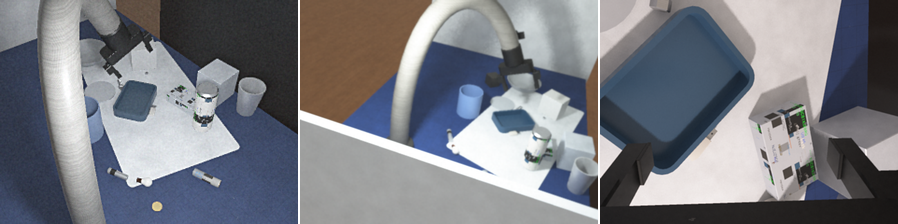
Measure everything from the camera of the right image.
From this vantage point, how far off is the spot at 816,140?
Approximately 36.7 cm.

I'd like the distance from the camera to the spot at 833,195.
42.2 cm.

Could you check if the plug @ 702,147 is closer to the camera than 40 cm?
yep

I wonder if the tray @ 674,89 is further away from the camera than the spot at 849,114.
nope

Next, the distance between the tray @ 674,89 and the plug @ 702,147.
Straight line: 6.4 cm.

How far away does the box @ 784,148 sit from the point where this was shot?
That's 32.3 cm.

